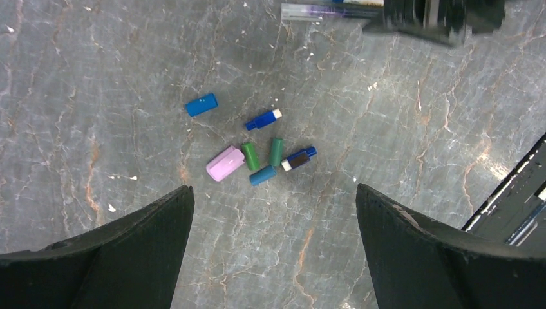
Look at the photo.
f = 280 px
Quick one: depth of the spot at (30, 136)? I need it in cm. 29.8 cm.
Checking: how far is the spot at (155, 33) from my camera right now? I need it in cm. 28.2 cm.
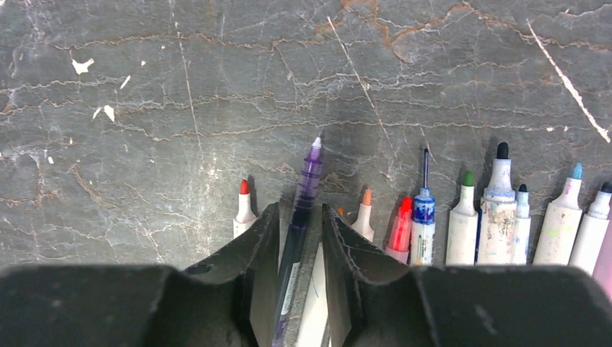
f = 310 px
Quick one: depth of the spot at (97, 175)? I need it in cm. 16.1 cm.
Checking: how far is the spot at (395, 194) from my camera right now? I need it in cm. 15.5 cm.
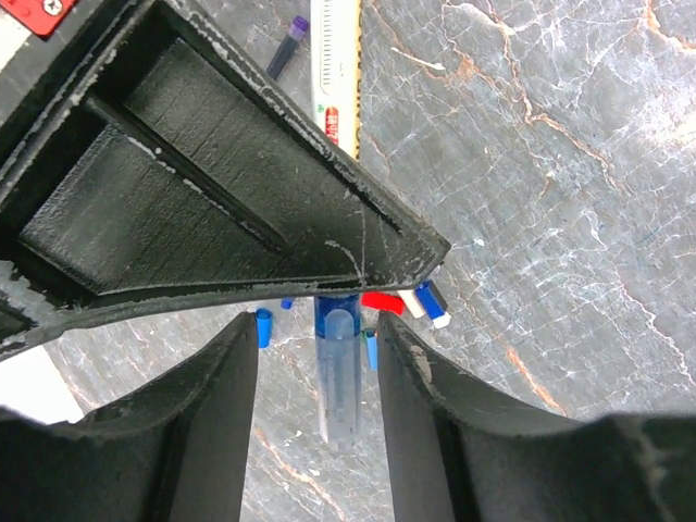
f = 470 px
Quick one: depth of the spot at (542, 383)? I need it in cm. 33.1 cm.
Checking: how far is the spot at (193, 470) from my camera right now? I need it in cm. 6.8 cm.
